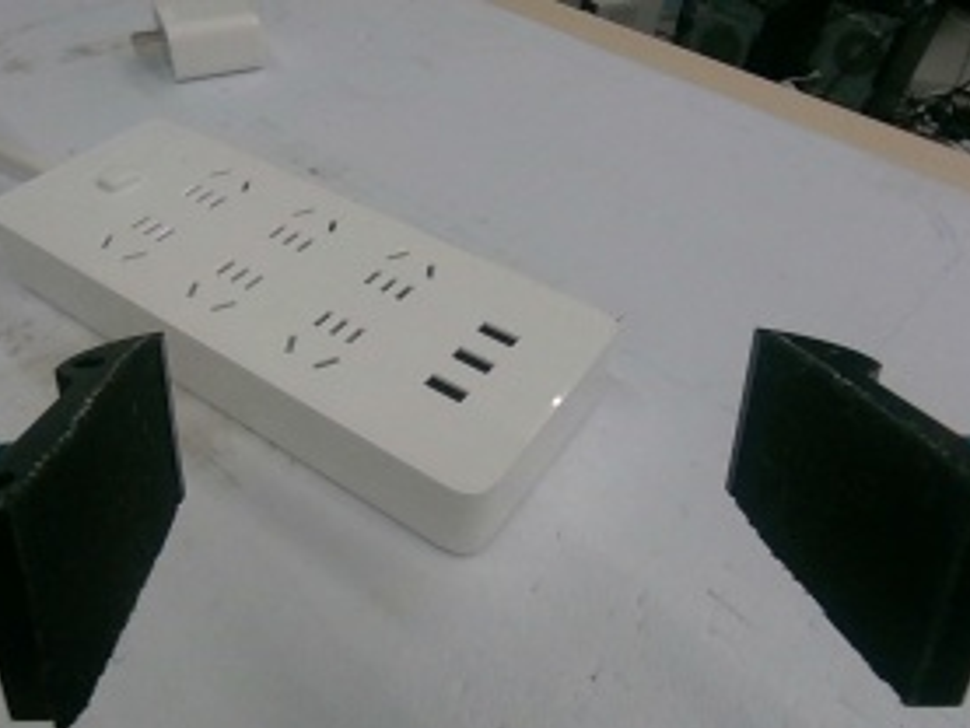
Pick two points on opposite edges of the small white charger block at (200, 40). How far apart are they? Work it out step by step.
Real size ≈ 5.1 cm
Endpoints: (166, 40), (264, 40)
Size in the image = 264 - 166 = 98 px
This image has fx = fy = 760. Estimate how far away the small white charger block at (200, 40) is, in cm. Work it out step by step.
Distance = focal length * real size / size in the image = 760 * 5.1 / 98 = 39.6 cm
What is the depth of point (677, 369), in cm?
26.4
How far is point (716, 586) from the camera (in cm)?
20.9
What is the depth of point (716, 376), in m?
0.263
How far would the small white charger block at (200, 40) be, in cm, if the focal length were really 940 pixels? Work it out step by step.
Distance = focal length * real size / size in the image = 940 * 5.1 / 98 = 48.9 cm
